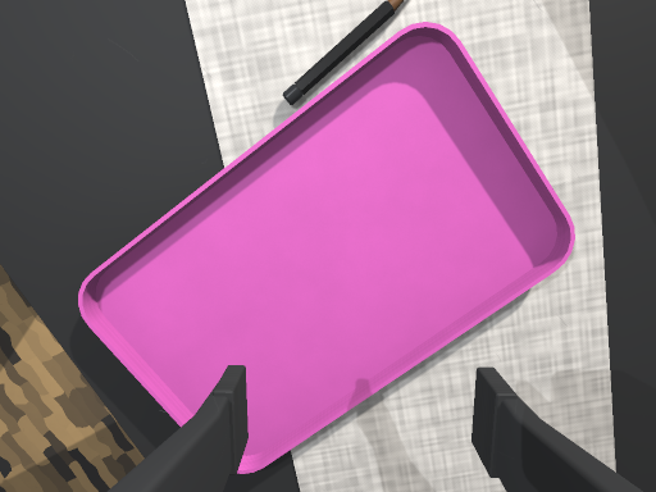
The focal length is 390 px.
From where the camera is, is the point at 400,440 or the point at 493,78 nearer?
the point at 493,78

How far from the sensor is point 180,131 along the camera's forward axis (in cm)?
21.3

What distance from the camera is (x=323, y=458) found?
0.821 feet

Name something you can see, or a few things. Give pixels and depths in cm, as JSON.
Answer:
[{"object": "tray", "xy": [336, 247], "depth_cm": 22.1}, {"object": "pencil", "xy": [341, 50], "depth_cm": 19.8}]

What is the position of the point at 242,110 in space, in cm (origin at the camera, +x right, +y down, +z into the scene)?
(-4.6, -7.3, 21.0)

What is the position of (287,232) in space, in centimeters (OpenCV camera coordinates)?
(-2.3, -0.8, 22.0)

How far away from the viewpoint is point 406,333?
0.23m

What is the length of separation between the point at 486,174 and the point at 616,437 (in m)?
0.19

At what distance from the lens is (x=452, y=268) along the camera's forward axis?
0.736ft

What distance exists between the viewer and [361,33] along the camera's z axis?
0.20 meters

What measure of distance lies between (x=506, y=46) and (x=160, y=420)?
0.30m

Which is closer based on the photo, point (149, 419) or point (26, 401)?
point (149, 419)

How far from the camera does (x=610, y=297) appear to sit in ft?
0.77

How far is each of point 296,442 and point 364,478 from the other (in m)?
0.06

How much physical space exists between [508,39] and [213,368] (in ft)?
0.81

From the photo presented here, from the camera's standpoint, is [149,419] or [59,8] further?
[149,419]

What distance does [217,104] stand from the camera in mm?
209

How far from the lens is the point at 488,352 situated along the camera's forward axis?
0.780 feet
